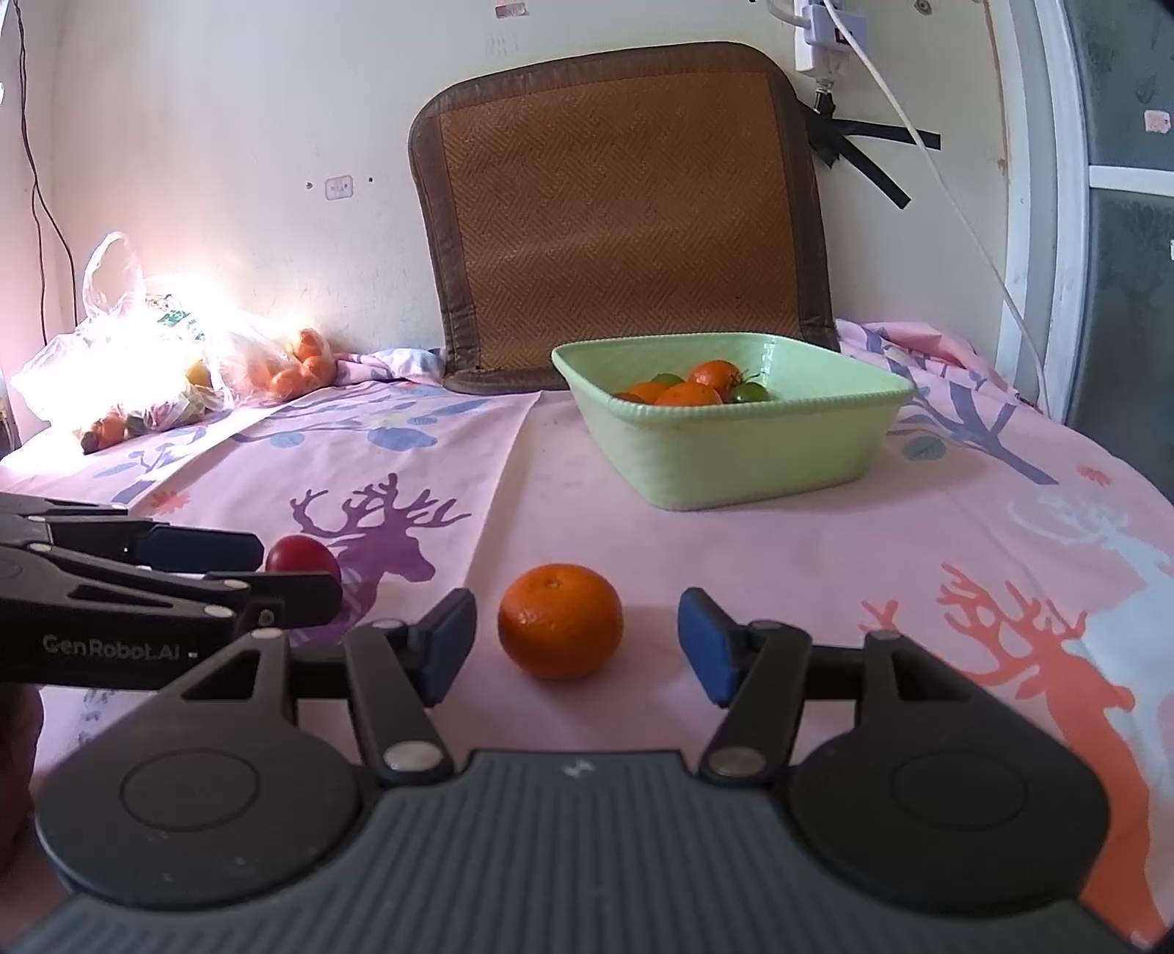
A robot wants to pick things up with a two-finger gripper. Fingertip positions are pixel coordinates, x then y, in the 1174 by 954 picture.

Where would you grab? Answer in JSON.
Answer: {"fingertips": [[457, 660], [660, 630]]}

